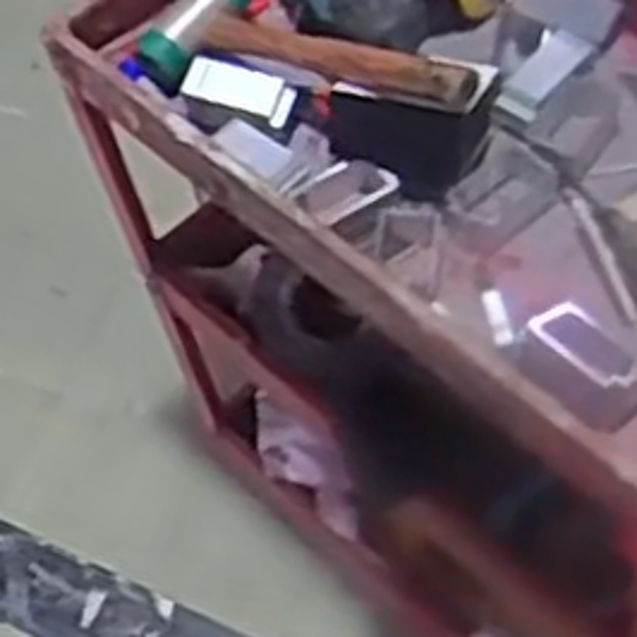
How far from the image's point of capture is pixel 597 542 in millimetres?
1149

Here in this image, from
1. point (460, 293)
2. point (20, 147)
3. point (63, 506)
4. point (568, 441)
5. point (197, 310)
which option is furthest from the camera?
point (20, 147)

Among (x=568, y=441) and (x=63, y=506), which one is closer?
(x=568, y=441)

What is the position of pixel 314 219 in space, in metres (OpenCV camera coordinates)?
(-0.002, -0.074, 1.108)

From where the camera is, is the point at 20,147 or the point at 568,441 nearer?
the point at 568,441

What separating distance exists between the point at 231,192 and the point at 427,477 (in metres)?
0.320

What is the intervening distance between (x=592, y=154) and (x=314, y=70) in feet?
0.729

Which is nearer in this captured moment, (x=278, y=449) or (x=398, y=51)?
(x=398, y=51)

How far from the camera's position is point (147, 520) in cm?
183.8

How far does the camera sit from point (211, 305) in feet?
4.722

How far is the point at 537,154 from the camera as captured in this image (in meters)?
1.122

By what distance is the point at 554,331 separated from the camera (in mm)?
1009

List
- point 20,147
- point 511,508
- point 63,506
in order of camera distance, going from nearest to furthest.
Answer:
point 511,508 → point 63,506 → point 20,147

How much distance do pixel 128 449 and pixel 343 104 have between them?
2.546 feet

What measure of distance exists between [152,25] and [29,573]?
591 mm

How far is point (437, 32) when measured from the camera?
124.6 cm

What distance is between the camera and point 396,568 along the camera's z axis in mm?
1616

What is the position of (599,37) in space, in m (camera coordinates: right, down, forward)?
(0.229, -0.230, 1.205)

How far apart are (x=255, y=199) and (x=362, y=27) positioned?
15.5 cm

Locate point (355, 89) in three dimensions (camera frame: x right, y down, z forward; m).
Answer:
(0.028, -0.169, 1.107)

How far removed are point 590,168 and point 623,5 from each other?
6.73 inches

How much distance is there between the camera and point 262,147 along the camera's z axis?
1.135 m

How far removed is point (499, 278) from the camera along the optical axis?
109.9 centimetres
